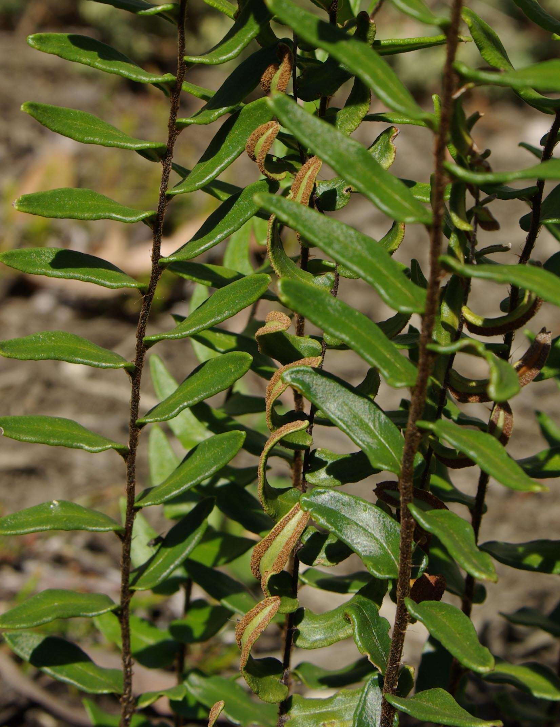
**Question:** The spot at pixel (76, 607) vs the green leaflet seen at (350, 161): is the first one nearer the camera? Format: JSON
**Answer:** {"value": false}

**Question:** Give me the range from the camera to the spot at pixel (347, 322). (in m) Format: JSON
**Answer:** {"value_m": 0.210}

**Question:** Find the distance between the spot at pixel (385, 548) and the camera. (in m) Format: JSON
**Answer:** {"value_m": 0.234}

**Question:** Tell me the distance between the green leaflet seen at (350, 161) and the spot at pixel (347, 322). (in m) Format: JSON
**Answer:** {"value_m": 0.028}

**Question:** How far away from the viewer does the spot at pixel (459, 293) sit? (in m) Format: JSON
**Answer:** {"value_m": 0.239}

